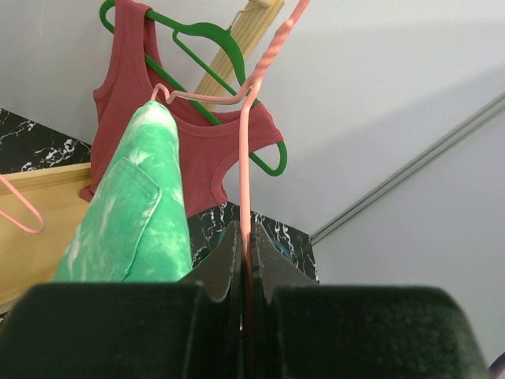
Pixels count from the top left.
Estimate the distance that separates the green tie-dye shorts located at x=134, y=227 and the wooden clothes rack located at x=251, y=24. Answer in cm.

39.6 centimetres.

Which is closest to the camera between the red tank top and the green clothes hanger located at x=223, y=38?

The green clothes hanger.

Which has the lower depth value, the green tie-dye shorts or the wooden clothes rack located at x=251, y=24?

The green tie-dye shorts.

